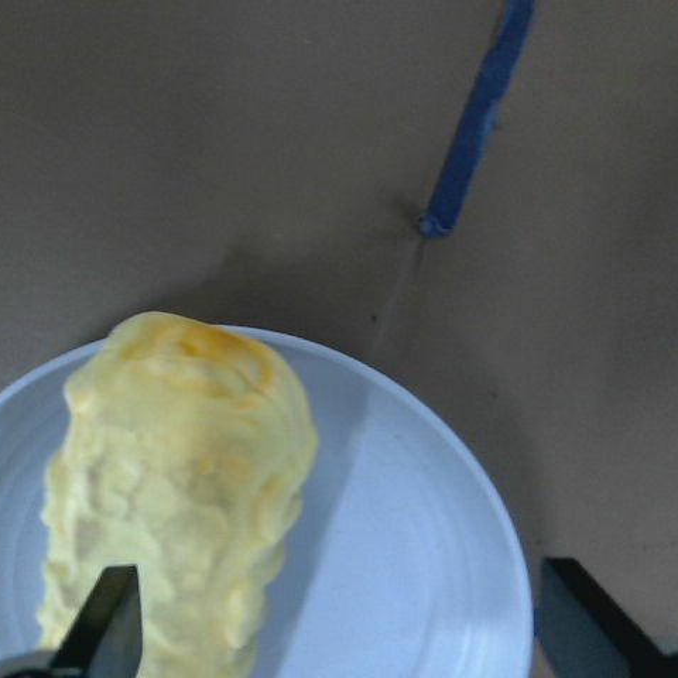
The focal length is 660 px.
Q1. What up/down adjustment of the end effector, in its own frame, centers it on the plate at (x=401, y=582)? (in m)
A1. 0.031 m down

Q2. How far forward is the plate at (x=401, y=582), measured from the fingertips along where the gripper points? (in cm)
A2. 5.9 cm

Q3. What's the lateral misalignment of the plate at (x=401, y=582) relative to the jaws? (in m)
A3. 0.027 m right

